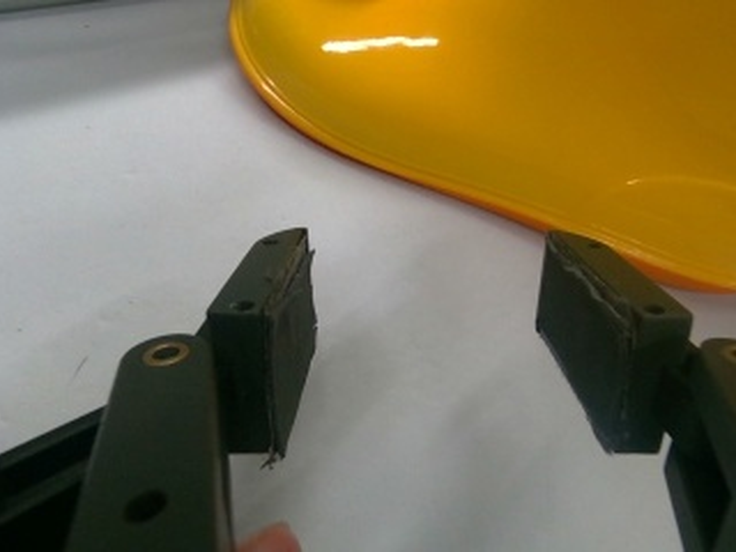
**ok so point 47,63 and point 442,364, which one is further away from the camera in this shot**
point 47,63

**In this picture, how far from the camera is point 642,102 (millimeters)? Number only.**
154

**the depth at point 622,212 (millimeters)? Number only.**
161

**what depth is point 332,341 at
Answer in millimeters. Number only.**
130

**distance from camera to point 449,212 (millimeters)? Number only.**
163

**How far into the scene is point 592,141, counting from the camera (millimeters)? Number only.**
160

